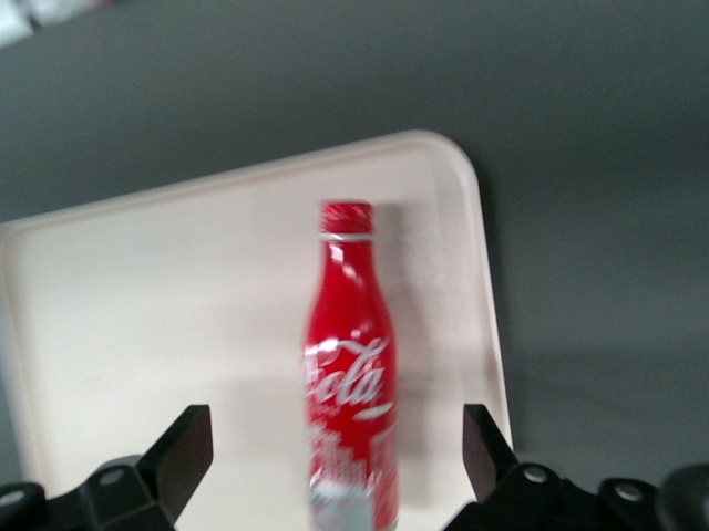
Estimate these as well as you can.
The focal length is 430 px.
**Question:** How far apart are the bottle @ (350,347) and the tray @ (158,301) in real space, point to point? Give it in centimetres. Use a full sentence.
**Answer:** Taking depth into account, the bottle @ (350,347) and the tray @ (158,301) are 17.4 cm apart.

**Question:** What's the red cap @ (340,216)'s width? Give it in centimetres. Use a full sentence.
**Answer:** A grasp on the red cap @ (340,216) requires a jaw opening of about 1.8 cm.

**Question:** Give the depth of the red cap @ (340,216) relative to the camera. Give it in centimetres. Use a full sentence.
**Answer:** Along the camera's viewing axis, the red cap @ (340,216) is 23.7 cm out.

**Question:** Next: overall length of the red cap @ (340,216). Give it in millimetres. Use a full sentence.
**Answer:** The longest measurement of the red cap @ (340,216) is around 28 mm.

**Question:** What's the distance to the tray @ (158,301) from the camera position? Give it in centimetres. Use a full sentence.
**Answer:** Measured from the camera, the tray @ (158,301) is 32.2 cm away.

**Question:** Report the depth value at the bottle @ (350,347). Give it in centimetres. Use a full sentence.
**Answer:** The distance between the lens and the bottle @ (350,347) is 23.1 cm.

